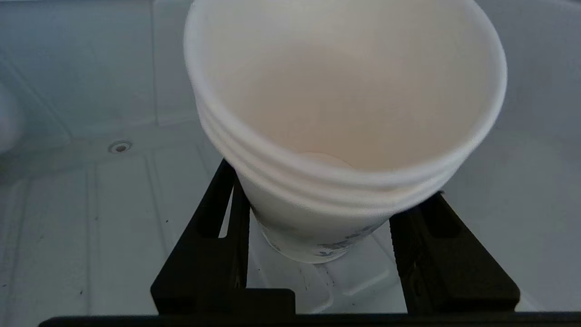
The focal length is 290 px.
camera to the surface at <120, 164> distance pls 18.3 centimetres.
